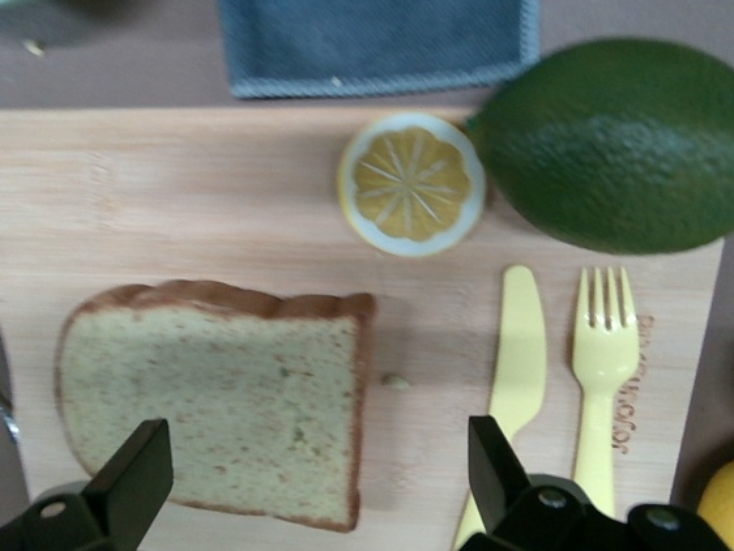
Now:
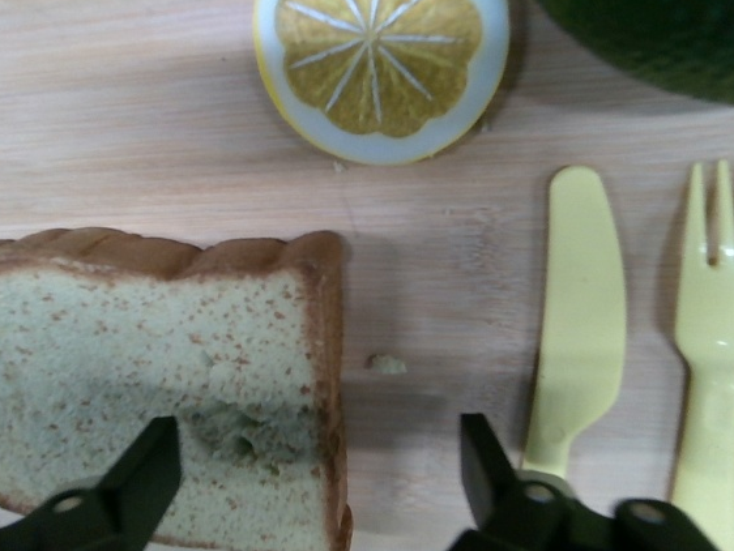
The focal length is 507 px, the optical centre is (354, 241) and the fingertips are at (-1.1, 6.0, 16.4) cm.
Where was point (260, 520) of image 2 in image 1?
[301, 491]
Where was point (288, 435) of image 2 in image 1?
[331, 426]
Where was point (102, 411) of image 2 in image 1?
[200, 407]
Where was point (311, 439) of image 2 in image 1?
[346, 429]
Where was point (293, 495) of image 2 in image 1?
[328, 471]
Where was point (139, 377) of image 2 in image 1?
[233, 383]
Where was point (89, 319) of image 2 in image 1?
[206, 341]
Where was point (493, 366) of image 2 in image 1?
[464, 385]
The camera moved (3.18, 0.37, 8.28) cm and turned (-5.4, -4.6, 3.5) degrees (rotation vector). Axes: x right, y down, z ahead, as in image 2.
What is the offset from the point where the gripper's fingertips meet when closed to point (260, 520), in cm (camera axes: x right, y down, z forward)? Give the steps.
Same point in image 1: (301, 491)
Lens distortion: small
Without the rotation = (301, 491) rotated by (5.4, 4.6, -3.5) degrees = (356, 435)
Parallax in x = 356 - 260 = 96 px
Pixels from centre = 356 - 354 = 2 px
Depth = (focal length * move right - pixels from centre * move ahead) / parallax = (507 * 3.18 - 2 * 8.28) / 96 = (1612.26 - 16.56) / 96 = 1595.7 / 96 = 16.6 cm
Right of the camera = (x - centre x) * depth / focal length = (260 - 354) * 16.6 / 507 = -3.1 cm
Down from the camera = (y - centre y) * depth / focal length = (520 - 241) * 16.6 / 507 = 9.1 cm
Offset = (right, down, depth) - fingertips = (-3.1, 9.1, 16.6) - (-1.1, 6.0, 16.4) = (-2.0, 3.1, 0.2) cm
Would closing now pinch that exact spot? no
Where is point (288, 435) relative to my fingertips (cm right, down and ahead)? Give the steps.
Same point in image 1: (331, 426)
Lens distortion: small
Without the rotation = (331, 426) rotated by (5.4, 4.6, -3.5) degrees = (381, 373)
Parallax in x = 381 - 288 = 93 px
Pixels from centre = 381 - 354 = 27 px
Depth = (focal length * move right - pixels from centre * move ahead) / parallax = (507 * 3.18 - 27 * 8.28) / 93 = (1612.26 - 223.56) / 93 = 1388.7 / 93 = 14.9 cm
Right of the camera = (x - centre x) * depth / focal length = (288 - 354) * 14.9 / 507 = -1.9 cm
Down from the camera = (y - centre y) * depth / focal length = (435 - 241) * 14.9 / 507 = 5.7 cm
Offset = (right, down, depth) - fingertips = (-1.9, 5.7, 14.9) - (-1.1, 6.0, 16.4) = (-0.8, -0.3, -1.5) cm
Would closing now pinch that exact spot? yes
